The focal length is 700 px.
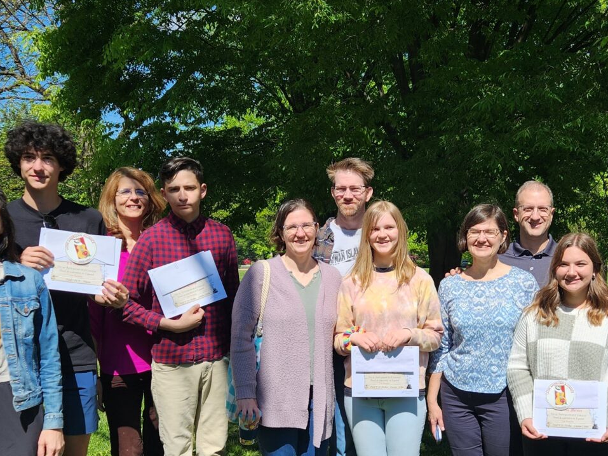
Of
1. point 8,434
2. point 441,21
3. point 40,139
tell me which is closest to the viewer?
point 8,434

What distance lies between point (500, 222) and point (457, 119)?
3.68 m

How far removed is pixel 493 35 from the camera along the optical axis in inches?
373

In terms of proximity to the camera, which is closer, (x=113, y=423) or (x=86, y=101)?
(x=113, y=423)

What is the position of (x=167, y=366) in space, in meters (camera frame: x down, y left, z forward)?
(0.85, 0.82, 4.29)

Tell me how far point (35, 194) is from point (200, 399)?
158 centimetres

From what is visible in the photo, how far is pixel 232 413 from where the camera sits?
14.4 feet

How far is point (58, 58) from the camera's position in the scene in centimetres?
1274

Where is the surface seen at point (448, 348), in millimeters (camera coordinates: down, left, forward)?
(738, -882, 4143)

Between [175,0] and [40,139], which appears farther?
[175,0]

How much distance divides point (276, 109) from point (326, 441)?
9.29m

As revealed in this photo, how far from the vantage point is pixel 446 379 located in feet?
13.5

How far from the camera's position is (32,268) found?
3858 mm

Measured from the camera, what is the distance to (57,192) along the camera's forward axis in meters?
4.42

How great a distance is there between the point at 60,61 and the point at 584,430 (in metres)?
11.5

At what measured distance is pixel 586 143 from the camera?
7160 millimetres

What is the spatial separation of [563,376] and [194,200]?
2.43 m

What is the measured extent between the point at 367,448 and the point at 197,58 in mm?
8829

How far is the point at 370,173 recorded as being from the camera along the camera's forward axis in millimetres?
4762

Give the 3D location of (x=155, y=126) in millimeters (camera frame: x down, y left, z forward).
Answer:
(-1704, 2469, 12276)

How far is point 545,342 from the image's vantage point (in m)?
3.72

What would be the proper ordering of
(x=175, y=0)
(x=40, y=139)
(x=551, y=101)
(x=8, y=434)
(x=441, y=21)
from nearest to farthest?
(x=8, y=434) < (x=40, y=139) < (x=551, y=101) < (x=441, y=21) < (x=175, y=0)
